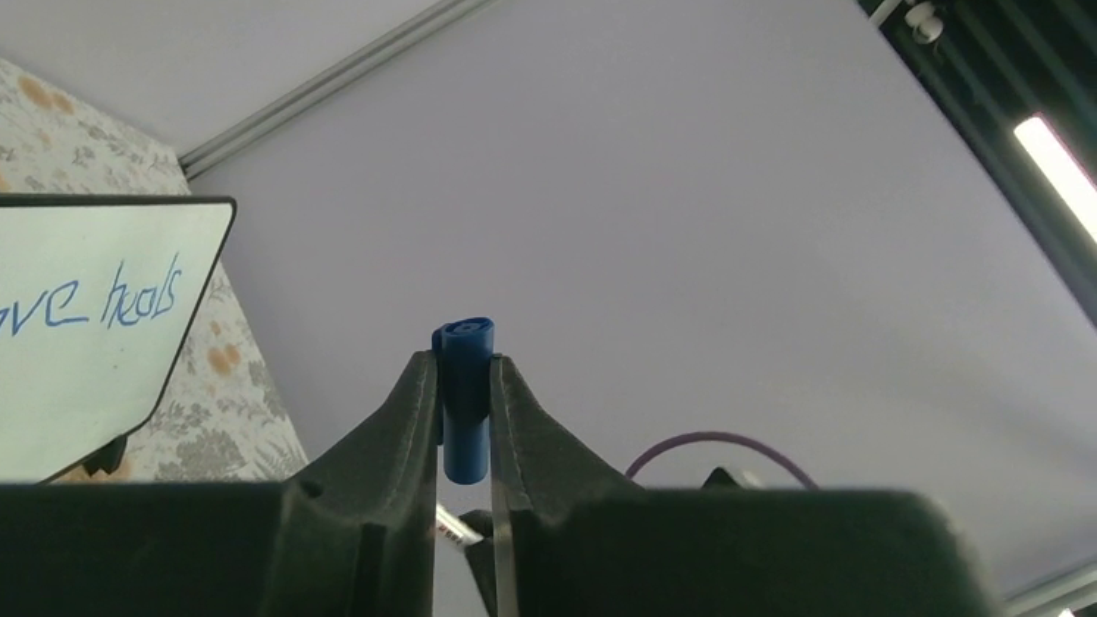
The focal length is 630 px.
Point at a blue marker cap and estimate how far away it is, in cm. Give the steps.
Location: (467, 335)
Endpoints: (466, 320), (466, 484)
Span in pixels = 484 - 320 = 164 px
Actual span ≈ 3.6 cm
Distance = focal length * actual span / span in pixels = 630 * 3.6 / 164 = 13.8 cm
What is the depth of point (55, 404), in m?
0.384
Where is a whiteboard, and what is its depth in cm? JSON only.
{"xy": [27, 296], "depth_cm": 31.5}
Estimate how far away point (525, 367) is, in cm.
87.0
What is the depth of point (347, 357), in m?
0.909
